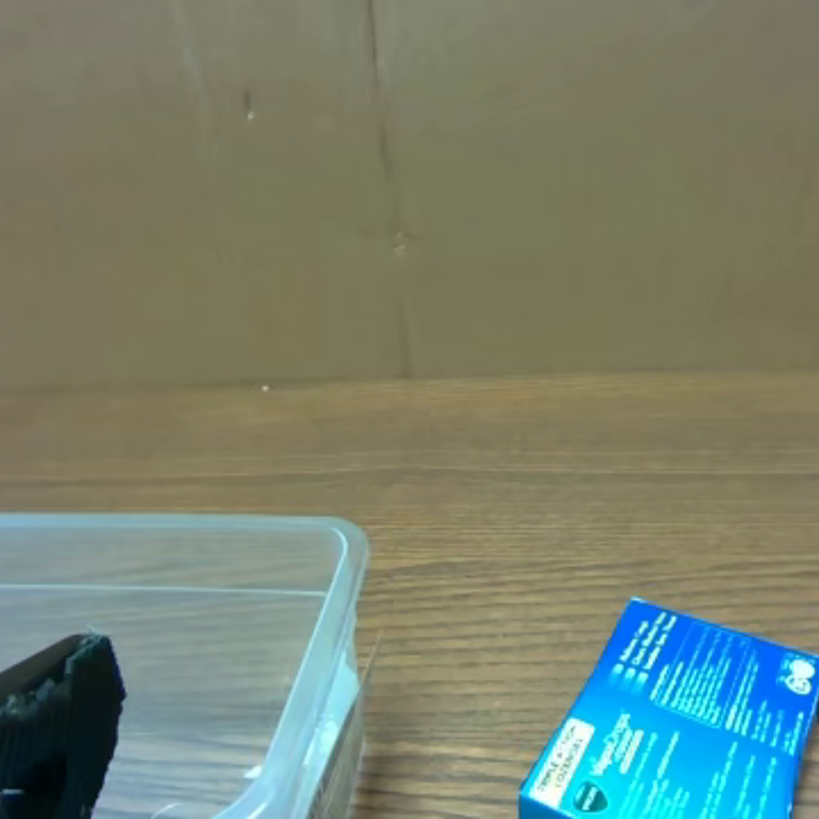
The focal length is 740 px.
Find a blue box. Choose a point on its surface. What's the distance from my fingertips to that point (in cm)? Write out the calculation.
Where the fingertips would meet: at (458, 677), depth ≈ 9.5 cm
Blue box: at (676, 747), depth ≈ 25.9 cm
Ahead = object depth - fingertip depth = 25.9 - 9.5 = 16.4 cm
Right of the fingertips ≈ 7.7 cm
Down from the fingertips ≈ 8.5 cm
Distance = √(ahead² + right² + down²) = √(16.4² + 7.7² + 8.5²) = 20.0 cm
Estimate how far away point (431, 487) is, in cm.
48.3
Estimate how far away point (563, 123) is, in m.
0.538
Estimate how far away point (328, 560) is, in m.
0.280
